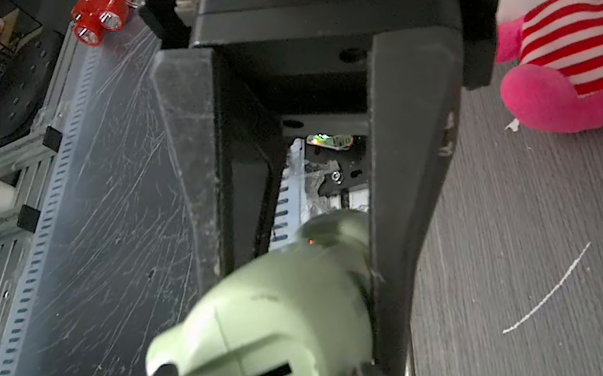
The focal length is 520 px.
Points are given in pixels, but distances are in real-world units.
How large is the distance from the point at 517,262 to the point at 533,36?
0.15 meters

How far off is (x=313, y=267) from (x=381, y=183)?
0.086 feet

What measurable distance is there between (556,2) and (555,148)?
100 mm

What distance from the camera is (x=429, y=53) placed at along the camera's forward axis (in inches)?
4.88

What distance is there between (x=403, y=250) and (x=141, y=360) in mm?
451

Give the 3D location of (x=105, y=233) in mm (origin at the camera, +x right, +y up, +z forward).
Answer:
(-231, -46, 619)

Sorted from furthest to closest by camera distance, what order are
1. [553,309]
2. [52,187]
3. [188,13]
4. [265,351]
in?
[52,187] > [553,309] > [188,13] > [265,351]

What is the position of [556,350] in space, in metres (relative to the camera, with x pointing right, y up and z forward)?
(0.156, -0.090, 0.353)

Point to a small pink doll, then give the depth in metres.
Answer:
(576, 14), 0.342 metres

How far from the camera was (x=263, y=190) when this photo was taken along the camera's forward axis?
17.5 centimetres

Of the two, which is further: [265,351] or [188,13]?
[188,13]

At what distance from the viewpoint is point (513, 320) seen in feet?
1.22

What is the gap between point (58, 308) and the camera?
0.62m

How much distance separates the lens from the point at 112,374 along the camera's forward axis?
536 millimetres

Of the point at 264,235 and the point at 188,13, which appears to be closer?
the point at 188,13

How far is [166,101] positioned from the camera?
0.14m

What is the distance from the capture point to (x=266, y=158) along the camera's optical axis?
0.17 metres

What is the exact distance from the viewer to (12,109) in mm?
1222
